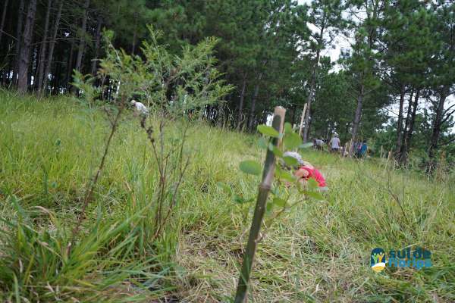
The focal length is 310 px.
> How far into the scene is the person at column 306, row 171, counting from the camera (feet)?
Roughly 15.7 feet from the viewpoint.
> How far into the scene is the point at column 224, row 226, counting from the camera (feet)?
Roughly 9.3 feet from the viewpoint.
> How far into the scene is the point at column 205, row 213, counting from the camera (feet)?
Roughly 9.4 feet from the viewpoint.
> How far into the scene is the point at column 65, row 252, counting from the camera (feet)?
Roughly 5.6 feet from the viewpoint.
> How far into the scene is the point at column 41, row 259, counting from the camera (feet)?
Roughly 5.5 feet from the viewpoint.
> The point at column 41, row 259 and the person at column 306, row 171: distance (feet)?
About 12.5 feet, straight-line.
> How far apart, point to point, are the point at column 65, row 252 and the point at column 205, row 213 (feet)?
4.4 feet or so.
